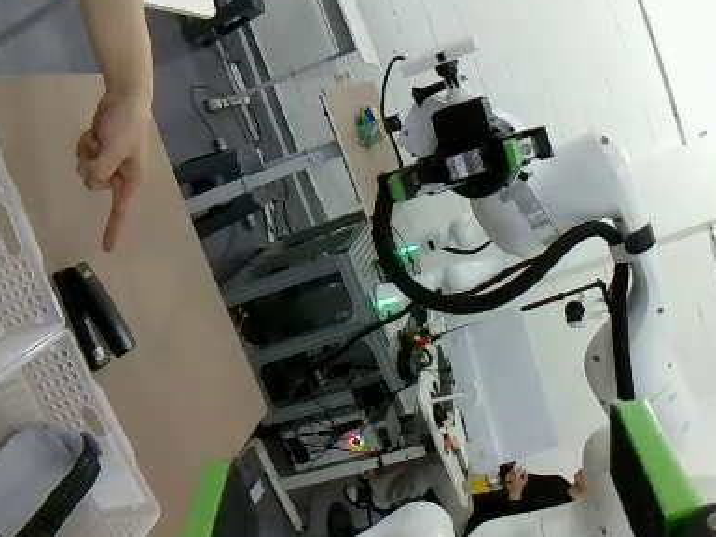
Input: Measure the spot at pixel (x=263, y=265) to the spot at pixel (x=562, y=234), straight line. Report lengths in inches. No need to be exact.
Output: Approximately 86 inches.
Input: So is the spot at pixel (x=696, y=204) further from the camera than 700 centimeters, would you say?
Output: No.
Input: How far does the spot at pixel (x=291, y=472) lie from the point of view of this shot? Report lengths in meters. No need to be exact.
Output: 3.13 meters.
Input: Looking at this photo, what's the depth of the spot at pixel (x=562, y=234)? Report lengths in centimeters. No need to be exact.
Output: Close to 71 centimeters.
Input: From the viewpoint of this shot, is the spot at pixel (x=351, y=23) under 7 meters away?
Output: Yes.
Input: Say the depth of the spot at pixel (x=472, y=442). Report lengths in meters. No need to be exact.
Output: Roughly 2.58 meters.
